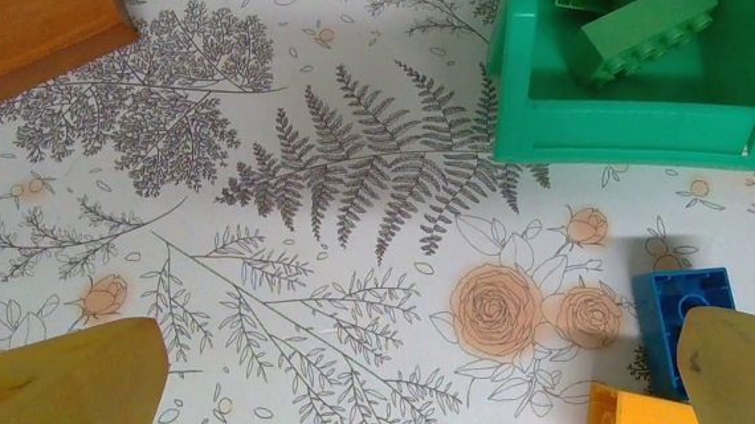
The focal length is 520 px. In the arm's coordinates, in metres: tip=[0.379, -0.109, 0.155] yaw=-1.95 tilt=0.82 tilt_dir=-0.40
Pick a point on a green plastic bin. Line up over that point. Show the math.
Green plastic bin: at (705, 117)
Going straight down, the gripper lands at: (414, 346)
Offset right in the image: about 0.118 m
Offset up in the image: about 0.085 m
Image right, in the arm's axes = (cos(yaw), sin(yaw)) = (cos(-1.95), sin(-1.95)) = (-0.370, -0.929)
Image up, in the arm's axes = (-sin(yaw), cos(yaw)) = (0.929, -0.370)
Move = offset right * image right + offset up * image up = 0.118 * (-0.370, -0.929) + 0.085 * (0.929, -0.370) = (0.035, -0.141) m
Goal = tip + move = (0.379, -0.109) + (0.035, -0.141) = (0.414, -0.250) m
Length of the move = sqrt(0.035^2 + (-0.141)^2) = 0.145 m
Lined up to begin with (within 0.02 m)? 0.145 >= 0.02, so no
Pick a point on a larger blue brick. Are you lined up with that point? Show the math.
Larger blue brick: at (664, 296)
Going straight down, the gripper lands at: (414, 346)
Offset right in the image: about 0.104 m
Offset up in the image: about 0.018 m
Image right, in the arm's axes = (cos(yaw), sin(yaw)) = (cos(-1.95), sin(-1.95)) = (-0.370, -0.929)
Image up, in the arm's axes = (-sin(yaw), cos(yaw)) = (0.929, -0.370)
Move = offset right * image right + offset up * image up = 0.104 * (-0.370, -0.929) + 0.018 * (0.929, -0.370) = (-0.022, -0.103) m
Goal = tip + move = (0.379, -0.109) + (-0.022, -0.103) = (0.357, -0.212) m
Length of the move = sqrt((-0.022)^2 + (-0.103)^2) = 0.105 m
Lined up (within 0.02 m)? 0.105 >= 0.02, so no
